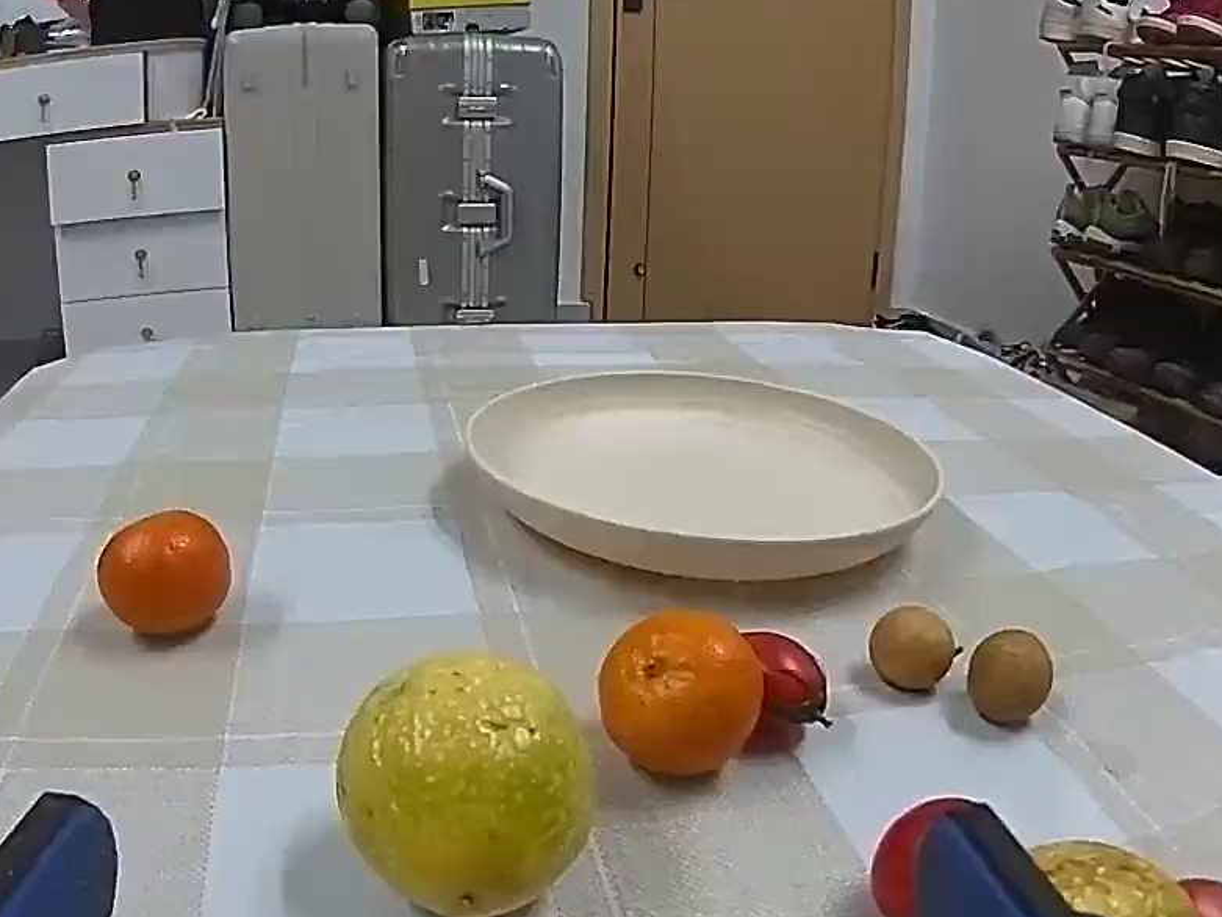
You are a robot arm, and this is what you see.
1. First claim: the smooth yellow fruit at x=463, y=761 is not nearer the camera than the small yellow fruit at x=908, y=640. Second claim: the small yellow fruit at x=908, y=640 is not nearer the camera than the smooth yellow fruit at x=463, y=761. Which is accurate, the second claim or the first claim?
the second claim
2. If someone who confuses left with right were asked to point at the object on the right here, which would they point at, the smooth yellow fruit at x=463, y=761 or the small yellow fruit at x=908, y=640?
the smooth yellow fruit
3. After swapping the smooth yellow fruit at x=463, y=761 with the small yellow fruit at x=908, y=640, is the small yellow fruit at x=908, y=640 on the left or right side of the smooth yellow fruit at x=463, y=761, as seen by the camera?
left
